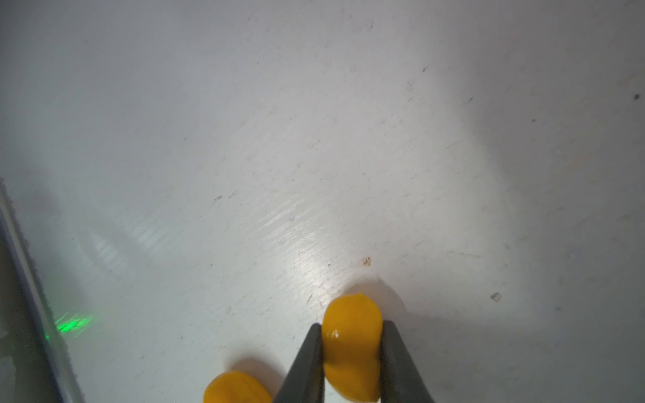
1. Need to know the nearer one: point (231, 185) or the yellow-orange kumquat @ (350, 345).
the yellow-orange kumquat @ (350, 345)
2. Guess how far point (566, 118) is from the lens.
78 millimetres
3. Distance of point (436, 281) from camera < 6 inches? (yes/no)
yes
